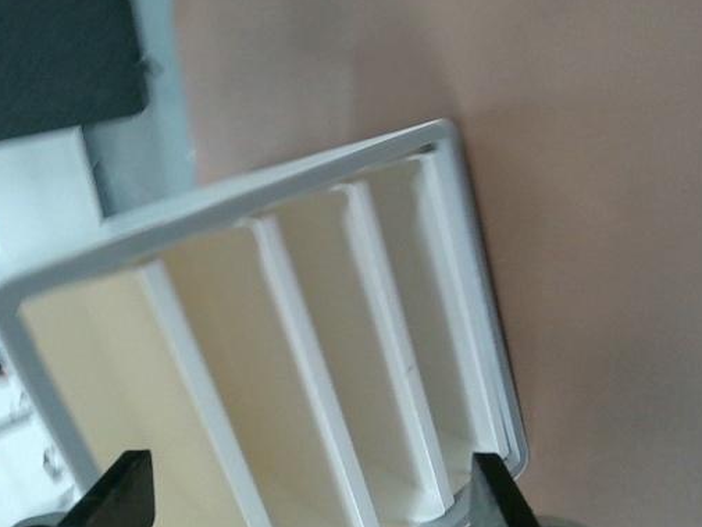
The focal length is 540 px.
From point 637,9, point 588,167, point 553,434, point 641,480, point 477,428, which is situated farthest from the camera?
point 477,428

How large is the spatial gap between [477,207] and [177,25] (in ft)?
1.570

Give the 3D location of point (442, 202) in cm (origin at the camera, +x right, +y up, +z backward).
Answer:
(6.4, 4.2, -37.9)

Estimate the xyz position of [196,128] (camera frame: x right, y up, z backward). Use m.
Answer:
(-0.204, 0.178, -0.714)

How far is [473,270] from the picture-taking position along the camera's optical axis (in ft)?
1.282

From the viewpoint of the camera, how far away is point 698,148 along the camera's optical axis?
0.872ft

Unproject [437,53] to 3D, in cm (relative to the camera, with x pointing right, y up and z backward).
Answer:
(5.8, 14.2, -36.9)

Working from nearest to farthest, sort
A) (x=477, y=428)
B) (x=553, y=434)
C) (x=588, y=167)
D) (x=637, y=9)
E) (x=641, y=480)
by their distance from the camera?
(x=637, y=9), (x=588, y=167), (x=641, y=480), (x=553, y=434), (x=477, y=428)

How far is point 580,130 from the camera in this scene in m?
0.309

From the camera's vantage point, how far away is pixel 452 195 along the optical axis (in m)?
0.379

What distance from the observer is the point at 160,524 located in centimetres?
33.6

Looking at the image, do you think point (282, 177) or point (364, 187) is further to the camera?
point (364, 187)

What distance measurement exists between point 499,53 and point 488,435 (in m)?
0.285

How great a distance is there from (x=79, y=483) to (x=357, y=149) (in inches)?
8.94

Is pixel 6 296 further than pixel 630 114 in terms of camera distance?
No

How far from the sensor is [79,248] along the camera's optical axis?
236 mm

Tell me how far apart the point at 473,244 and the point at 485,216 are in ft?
0.070

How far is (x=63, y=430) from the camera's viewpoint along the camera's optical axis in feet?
0.756

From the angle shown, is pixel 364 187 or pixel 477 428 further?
pixel 477 428

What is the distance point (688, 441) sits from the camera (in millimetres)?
321

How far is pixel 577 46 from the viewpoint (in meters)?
0.294

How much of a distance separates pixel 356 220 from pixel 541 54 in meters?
0.144

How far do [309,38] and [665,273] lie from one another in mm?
338
